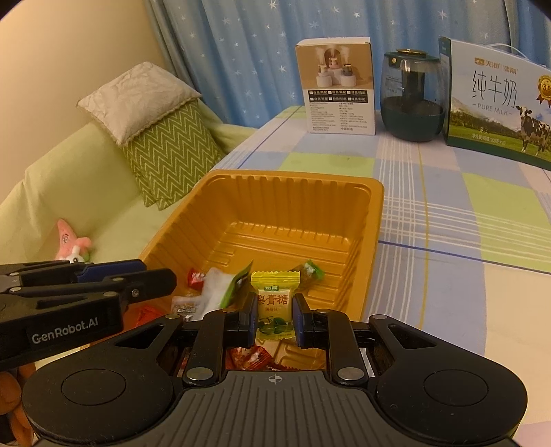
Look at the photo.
Q: Next: the spot at pixel (195, 278) or the pink plush toy @ (71, 241), which is closer to the camera? Reply in plain English.
A: From the camera's viewpoint, the closer of the spot at pixel (195, 278) and the pink plush toy @ (71, 241) is the spot at pixel (195, 278).
Q: How far apart are the tray @ (293, 177) and the spot at pixel (341, 241) in real space, point to point? Reply in plain English.
A: The Euclidean distance from the tray @ (293, 177) to the spot at pixel (341, 241) measures 0.087 metres.
Q: How far does the yellow candy @ (274, 306) sit from the spot at pixel (259, 42)? Reply in plain English.
A: The spot at pixel (259, 42) and the yellow candy @ (274, 306) are 1.042 metres apart.
Q: what is distance of the tray @ (293, 177) to the camera
Reply in plain English.
A: In this image, the depth of the tray @ (293, 177) is roughly 0.270 metres.
Q: Of the spot at pixel (341, 241) and the yellow candy @ (274, 306), which one is farther from the camera? Reply in plain English.
A: Of the yellow candy @ (274, 306) and the spot at pixel (341, 241), the one sitting further away is the spot at pixel (341, 241).
